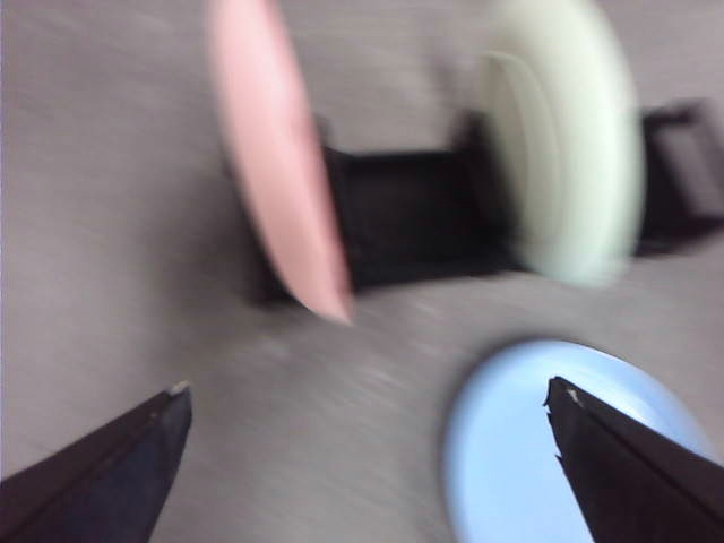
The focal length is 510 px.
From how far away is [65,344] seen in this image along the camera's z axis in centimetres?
34.4

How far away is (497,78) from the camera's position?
344mm

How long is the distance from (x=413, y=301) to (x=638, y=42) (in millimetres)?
437

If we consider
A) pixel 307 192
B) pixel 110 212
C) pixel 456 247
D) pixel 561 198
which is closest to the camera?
pixel 307 192

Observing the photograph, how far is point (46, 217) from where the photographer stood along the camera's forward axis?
1.217 ft

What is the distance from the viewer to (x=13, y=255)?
0.356 m

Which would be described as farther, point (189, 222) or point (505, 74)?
point (189, 222)

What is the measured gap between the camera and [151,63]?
437 mm

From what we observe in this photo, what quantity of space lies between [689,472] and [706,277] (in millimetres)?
488

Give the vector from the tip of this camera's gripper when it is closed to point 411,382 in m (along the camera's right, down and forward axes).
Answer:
(0.029, 0.054, 0.262)

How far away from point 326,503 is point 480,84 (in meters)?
0.316

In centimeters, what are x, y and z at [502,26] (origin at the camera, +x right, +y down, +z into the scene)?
(8.3, -15.4, 32.4)

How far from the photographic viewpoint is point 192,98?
1.422 feet

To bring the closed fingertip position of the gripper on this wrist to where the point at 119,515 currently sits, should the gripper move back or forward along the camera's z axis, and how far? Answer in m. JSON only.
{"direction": "back", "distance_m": 0.029}

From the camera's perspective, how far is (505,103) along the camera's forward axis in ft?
1.116

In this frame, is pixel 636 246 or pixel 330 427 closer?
pixel 330 427

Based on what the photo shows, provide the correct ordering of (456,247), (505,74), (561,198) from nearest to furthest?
1. (561,198)
2. (505,74)
3. (456,247)

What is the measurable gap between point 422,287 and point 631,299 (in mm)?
195

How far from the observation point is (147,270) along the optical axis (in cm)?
37.3

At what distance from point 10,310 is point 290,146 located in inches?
9.94

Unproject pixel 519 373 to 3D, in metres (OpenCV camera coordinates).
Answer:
(0.113, 0.078, 0.392)

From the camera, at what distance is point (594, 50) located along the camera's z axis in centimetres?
26.5

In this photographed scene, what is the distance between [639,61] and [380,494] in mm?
540

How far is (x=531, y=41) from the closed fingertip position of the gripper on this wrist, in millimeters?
250

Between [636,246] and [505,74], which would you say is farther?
[636,246]

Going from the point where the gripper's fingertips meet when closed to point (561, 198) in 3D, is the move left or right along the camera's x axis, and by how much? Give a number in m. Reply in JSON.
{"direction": "right", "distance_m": 0.107}

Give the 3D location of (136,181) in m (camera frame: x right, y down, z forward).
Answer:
(-0.180, -0.069, 0.396)
